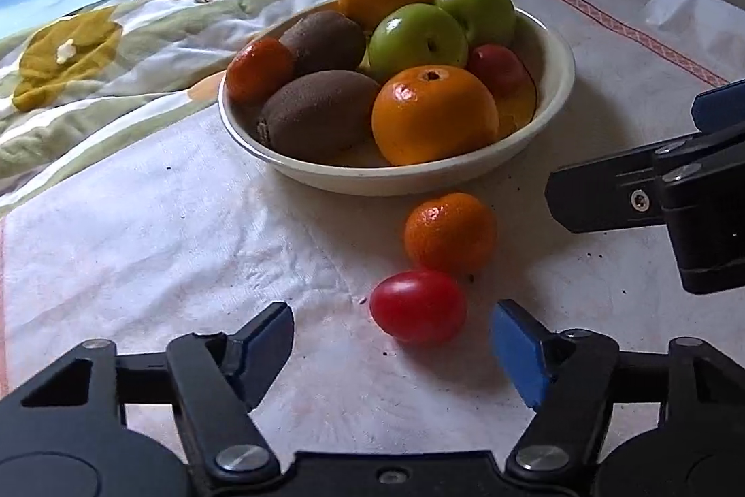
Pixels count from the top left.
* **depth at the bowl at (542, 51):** 0.29 m.
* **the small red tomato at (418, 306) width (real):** 0.04 m.
